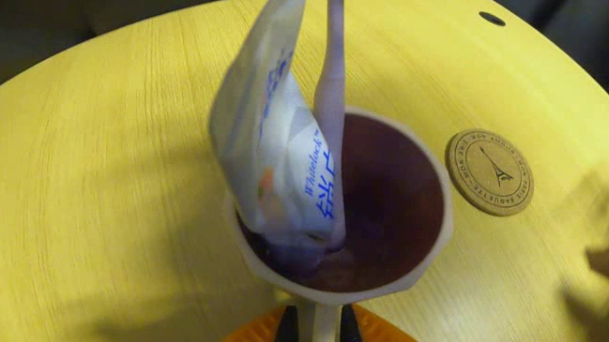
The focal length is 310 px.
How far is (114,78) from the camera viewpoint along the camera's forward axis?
0.825 ft

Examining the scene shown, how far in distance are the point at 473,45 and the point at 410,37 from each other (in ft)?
0.339

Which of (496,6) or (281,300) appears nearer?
(281,300)

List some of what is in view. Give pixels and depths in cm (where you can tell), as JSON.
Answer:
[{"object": "wooden table", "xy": [80, 210], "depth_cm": 17.7}, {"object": "white toothpaste tube", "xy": [277, 143]}, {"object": "cream cup", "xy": [391, 201]}, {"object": "pale toothbrush", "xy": [332, 21]}, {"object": "round cork coaster", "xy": [489, 159], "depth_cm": 22.8}]

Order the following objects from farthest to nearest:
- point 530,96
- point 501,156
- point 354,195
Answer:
point 530,96
point 501,156
point 354,195

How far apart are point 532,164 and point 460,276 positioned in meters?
0.156

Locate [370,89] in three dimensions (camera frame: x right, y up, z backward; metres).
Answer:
(0.060, 0.086, -0.262)

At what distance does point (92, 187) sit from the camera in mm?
188

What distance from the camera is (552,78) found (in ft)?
1.065

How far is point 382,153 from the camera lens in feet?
0.434

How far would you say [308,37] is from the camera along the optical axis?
30.2cm

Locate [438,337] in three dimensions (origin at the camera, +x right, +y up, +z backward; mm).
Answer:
(84, -121, -150)

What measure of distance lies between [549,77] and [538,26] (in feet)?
1.514

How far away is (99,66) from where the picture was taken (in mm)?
261

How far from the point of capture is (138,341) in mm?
137

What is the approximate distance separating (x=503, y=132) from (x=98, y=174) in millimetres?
363

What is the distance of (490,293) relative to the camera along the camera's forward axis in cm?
16.6
